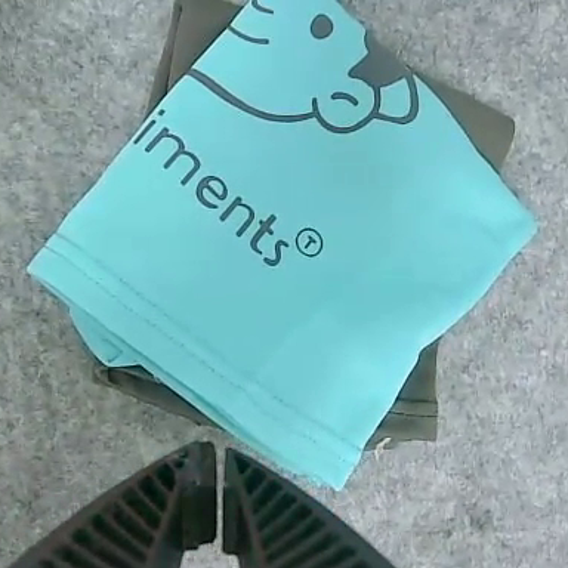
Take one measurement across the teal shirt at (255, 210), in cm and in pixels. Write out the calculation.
Physical size ≈ 13.8 cm
Edges: (145, 120), (422, 346)
Size in the image = √((422 - 145)² + (346 - 120)²) = 357 px
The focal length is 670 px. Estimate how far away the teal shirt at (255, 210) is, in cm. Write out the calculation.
Depth = focal length × physical size / size in the image = 670 × 13.8 / 357 = 25.9 cm
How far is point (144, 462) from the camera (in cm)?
29.1
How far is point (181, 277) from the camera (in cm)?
24.8
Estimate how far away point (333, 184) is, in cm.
27.2
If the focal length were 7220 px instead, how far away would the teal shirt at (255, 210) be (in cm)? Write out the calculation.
Depth = focal length × physical size / size in the image = 7220 × 13.8 / 357 = 279.1 cm
